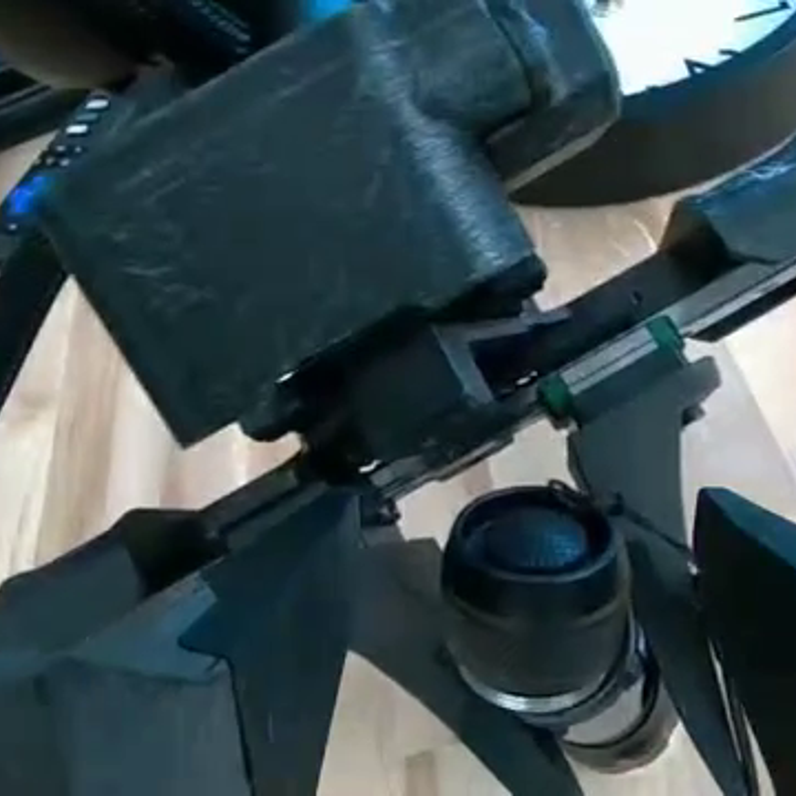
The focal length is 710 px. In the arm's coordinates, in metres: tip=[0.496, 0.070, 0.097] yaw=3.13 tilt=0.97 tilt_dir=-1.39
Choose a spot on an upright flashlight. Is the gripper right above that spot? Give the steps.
Upright flashlight: at (542, 598)
Going straight down, the gripper lands at: (554, 550)
Gap right in the picture ~ -0.002 m
Gap up in the picture ~ -0.009 m
Picture right, in the arm's axes = (cos(yaw), sin(yaw)) = (cos(3.13), sin(3.13)) = (-1.000, 0.012)
Picture up, in the arm's axes = (-sin(yaw), cos(yaw)) = (-0.012, -1.000)
Move = gap right * picture right + gap up * picture up = -0.002 * (-1.000, 0.012) + (-0.009) * (-0.012, -1.000) = (0.002, 0.009) m
Goal = tip + move = (0.496, 0.070) + (0.002, 0.009) = (0.498, 0.079) m
Length of the move = sqrt(0.002**2 + 0.009**2) = 0.009 m
Lined up (within 0.02 m)? 0.009 < 0.02, so yes
